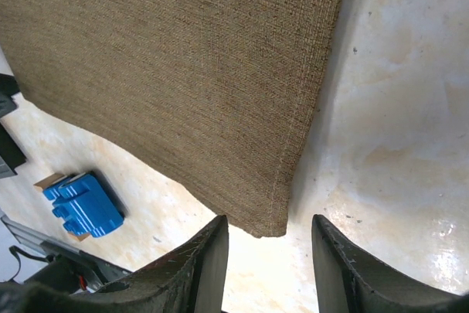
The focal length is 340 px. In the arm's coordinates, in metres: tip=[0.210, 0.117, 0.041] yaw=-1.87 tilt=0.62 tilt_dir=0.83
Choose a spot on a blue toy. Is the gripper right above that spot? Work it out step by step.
Blue toy: pixel (84, 207)
Going straight down, the gripper lands at: (304, 184)
Error right in the image ~ -0.198 m
Error up in the image ~ -0.089 m
Image right, in the arm's axes = (cos(yaw), sin(yaw)) = (cos(-1.87), sin(-1.87)) = (-0.295, -0.956)
Image up, in the arm's axes = (-sin(yaw), cos(yaw)) = (0.956, -0.295)
Move = error right * image right + error up * image up = -0.198 * (-0.295, -0.956) + (-0.089) * (0.956, -0.295) = (-0.027, 0.216) m
Goal = tip + move = (0.210, 0.117) + (-0.027, 0.216) = (0.183, 0.333) m
Distance to move = sqrt((-0.027)**2 + 0.216**2) = 0.218 m
Lined up (within 0.02 m)? 0.218 >= 0.02, so no
